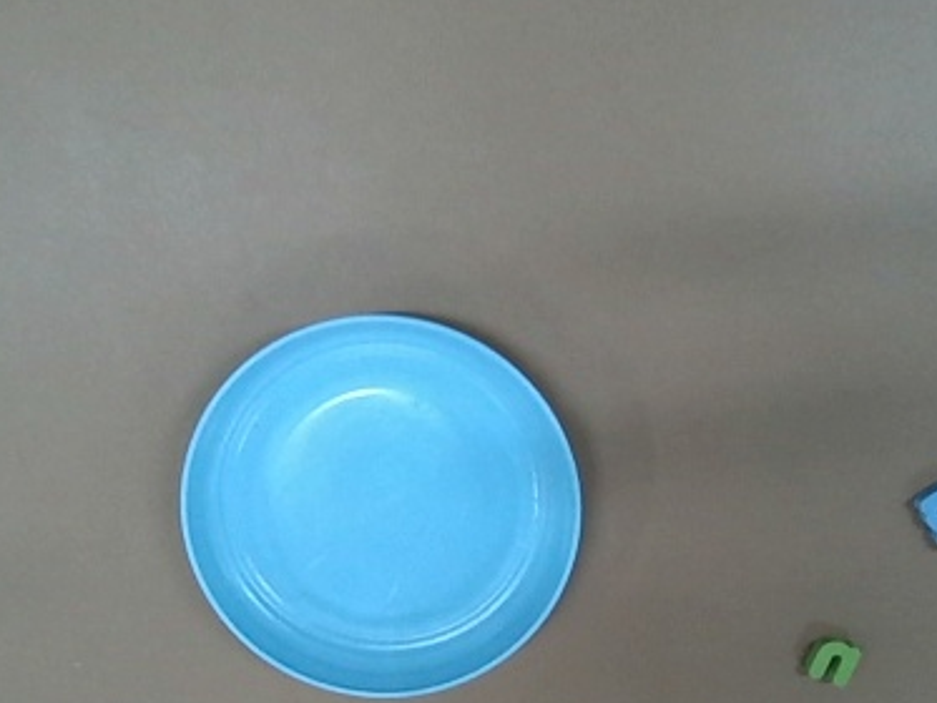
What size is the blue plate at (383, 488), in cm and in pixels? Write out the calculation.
Real span: about 19.8 cm
Edges: (241, 366), (518, 643)
Apparent span = sqrt((518 - 241)^2 + (643 - 366)^2) = 392 px
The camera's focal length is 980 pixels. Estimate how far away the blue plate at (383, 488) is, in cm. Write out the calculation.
Depth = focal length * real span / apparent span = 980 * 19.8 / 392 = 49.5 cm
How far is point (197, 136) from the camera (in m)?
0.466
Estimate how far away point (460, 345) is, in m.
0.468
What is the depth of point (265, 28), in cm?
45.5
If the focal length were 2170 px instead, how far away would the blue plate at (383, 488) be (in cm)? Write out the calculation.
Depth = focal length * real span / apparent span = 2170 * 19.8 / 392 = 109.6 cm
